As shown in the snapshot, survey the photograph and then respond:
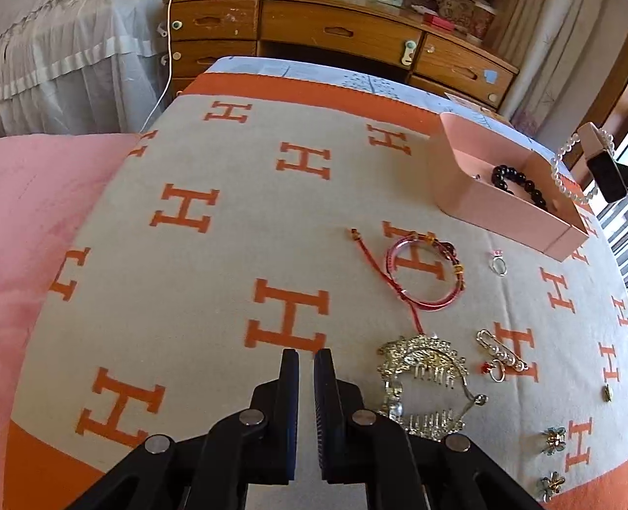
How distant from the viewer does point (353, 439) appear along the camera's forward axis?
0.07 m

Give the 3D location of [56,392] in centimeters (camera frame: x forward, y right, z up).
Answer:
(11.8, -15.6, -7.9)

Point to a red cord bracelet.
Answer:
(419, 273)

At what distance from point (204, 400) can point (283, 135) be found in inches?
9.46

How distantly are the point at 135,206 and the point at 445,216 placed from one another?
259mm

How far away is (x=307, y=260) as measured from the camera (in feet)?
0.65

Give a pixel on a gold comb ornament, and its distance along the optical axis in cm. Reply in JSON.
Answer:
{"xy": [425, 371], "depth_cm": 16.6}

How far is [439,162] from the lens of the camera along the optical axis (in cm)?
25.6

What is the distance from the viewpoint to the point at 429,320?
0.19 meters

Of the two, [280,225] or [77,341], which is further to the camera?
[280,225]

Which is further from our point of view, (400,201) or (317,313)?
(400,201)

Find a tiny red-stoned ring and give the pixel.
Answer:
(492, 371)

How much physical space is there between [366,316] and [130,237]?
0.17 metres

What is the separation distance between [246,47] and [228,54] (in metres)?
0.07

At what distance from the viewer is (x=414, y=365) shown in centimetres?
16.7

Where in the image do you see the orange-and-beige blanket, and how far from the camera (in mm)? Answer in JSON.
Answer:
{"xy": [214, 264], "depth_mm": 187}

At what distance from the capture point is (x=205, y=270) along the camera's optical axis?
0.18 m

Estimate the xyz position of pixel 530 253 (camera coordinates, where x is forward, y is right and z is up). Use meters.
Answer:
(0.248, 0.218, 0.007)

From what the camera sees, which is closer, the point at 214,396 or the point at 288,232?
the point at 214,396

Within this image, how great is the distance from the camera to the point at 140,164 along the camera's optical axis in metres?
0.23

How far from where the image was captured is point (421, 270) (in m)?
0.21
